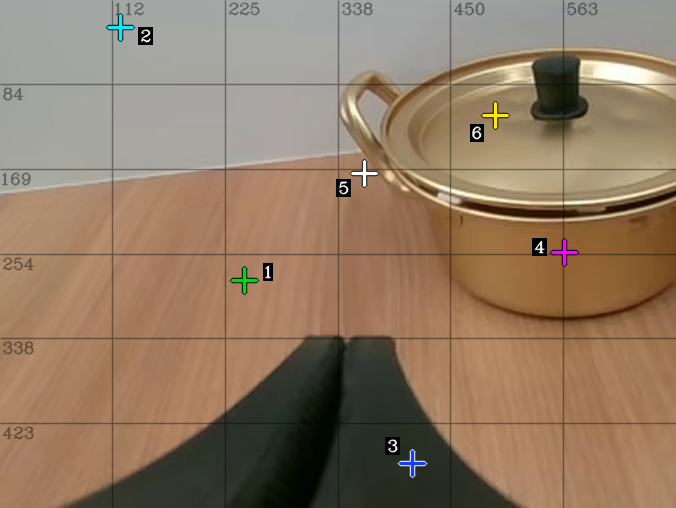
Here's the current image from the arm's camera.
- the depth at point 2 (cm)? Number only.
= 46
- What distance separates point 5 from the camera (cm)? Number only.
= 47
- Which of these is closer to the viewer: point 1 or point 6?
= point 6
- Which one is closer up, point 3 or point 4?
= point 3
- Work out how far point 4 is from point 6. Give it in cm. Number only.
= 9
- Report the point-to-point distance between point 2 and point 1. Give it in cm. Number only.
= 19
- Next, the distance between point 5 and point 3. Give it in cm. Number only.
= 40
